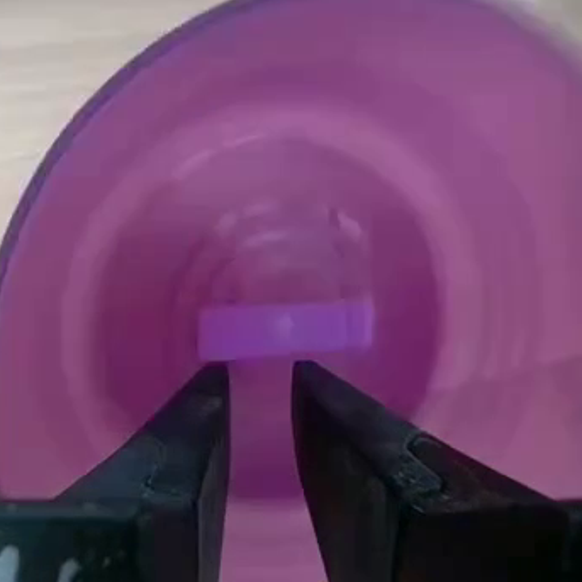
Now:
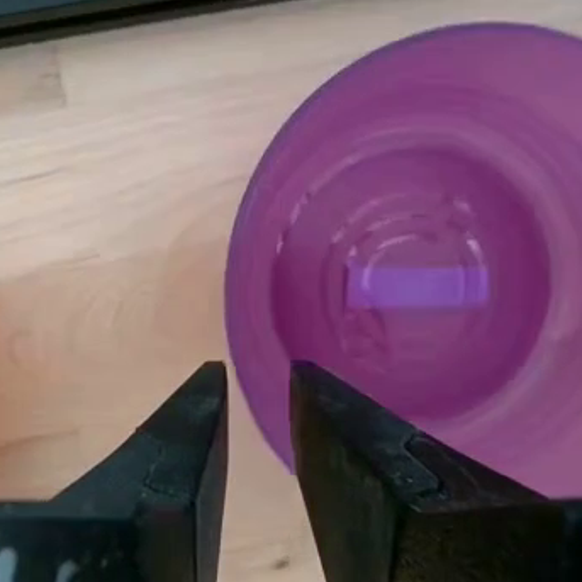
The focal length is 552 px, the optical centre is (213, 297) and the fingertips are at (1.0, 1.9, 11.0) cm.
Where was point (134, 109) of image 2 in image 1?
out of view
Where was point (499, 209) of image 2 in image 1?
[385, 225]
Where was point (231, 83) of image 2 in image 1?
[28, 56]
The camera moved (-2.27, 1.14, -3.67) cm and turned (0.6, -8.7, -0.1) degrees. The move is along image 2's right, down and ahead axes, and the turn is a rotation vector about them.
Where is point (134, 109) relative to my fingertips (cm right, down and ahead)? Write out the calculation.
In image 1: out of view, so can't triangulate
Depth by eye ~ 15.2 cm
Right of the camera = (x - centre x) * depth / focal length = (134 - 213) * 15.2 / 552 = -2.2 cm
Down from the camera = (y - centre y) * depth / focal length = (109 - 297) * 15.2 / 552 = -5.2 cm
From the fingertips = (right, down, depth) - fingertips = (-2.2, -5.2, 15.2) - (1.0, 1.9, 11.0) = (-3.2, -7.1, 4.2) cm
Is that point where the fingertips would close? no
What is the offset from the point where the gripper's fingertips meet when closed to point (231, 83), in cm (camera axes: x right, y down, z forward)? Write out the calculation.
In image 1: (28, 56)
Lens distortion: small
With the camera's turn undone = (28, 56) rotated by (-0.6, 8.7, 0.1) degrees = (118, 72)
Disparity in x = 118 - 231 = -113 px
Pixels from centre = 118 - 213 = -95 px
Depth = (focal length * move right - pixels from centre * move ahead) / disparity = (552 * (-2.27) - (-95) * (-3.67)) / (-113) = (-1253.04 - 348.65) / (-113) = -1601.69 / (-113) = 14.2 cm
Right of the camera = (x - centre x) * depth / focal length = (231 - 213) * 14.2 / 552 = 0.5 cm
Down from the camera = (y - centre y) * depth / focal length = (83 - 297) * 14.2 / 552 = -5.5 cm
From the fingertips = (right, down, depth) - fingertips = (0.5, -5.5, 14.2) - (1.0, 1.9, 11.0) = (-0.5, -7.4, 3.2) cm
Is that point where the fingertips would close? no
